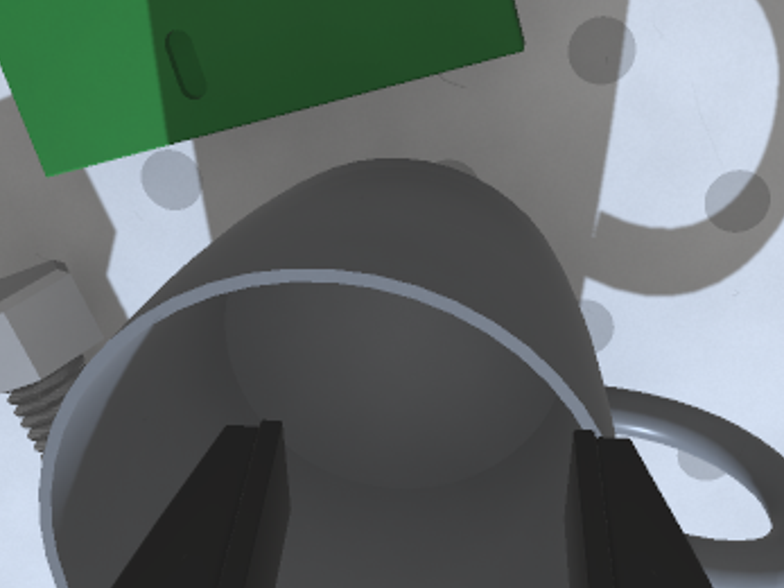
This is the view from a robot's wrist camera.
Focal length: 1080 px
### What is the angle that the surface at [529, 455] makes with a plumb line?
8 deg

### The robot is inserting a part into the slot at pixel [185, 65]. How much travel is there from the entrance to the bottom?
0.3 centimetres

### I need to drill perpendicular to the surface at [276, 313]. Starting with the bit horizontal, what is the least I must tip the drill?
90 deg

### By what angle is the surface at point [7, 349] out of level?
1 deg

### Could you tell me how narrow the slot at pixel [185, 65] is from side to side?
0.6 centimetres

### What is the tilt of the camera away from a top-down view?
23 deg

